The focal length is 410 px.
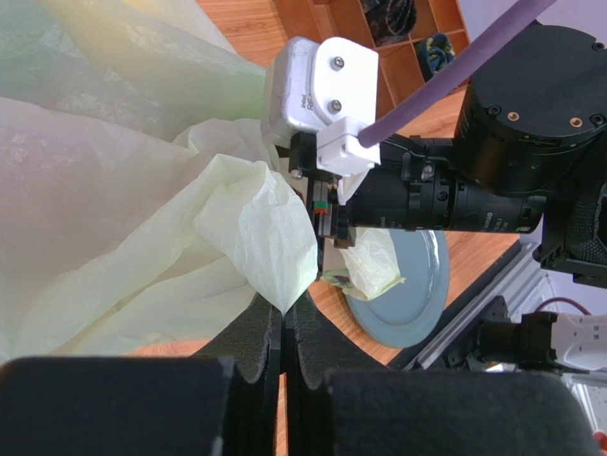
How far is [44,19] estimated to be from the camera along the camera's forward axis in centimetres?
29.9

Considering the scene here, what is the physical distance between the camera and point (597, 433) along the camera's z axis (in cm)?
87.7

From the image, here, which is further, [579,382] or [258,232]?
[579,382]

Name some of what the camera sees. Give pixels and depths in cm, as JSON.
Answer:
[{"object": "bag", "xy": [255, 228], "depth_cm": 11.9}]

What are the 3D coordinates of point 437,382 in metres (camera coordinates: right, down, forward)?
(0.011, 0.012, 0.033)

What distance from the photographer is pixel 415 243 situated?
58.8cm

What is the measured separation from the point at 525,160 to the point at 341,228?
0.307 ft

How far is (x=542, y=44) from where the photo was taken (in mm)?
176

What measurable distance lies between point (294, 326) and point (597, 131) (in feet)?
0.490

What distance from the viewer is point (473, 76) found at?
177 millimetres

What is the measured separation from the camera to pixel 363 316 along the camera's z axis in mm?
492

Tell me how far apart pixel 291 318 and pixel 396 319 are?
464 millimetres

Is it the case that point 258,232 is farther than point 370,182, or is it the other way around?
point 370,182

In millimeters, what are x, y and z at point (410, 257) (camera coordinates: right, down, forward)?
(148, 41, 576)

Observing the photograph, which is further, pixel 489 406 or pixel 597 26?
pixel 597 26

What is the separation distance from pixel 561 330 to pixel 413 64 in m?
0.406

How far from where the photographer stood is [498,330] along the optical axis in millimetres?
635

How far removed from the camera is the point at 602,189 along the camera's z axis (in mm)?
208
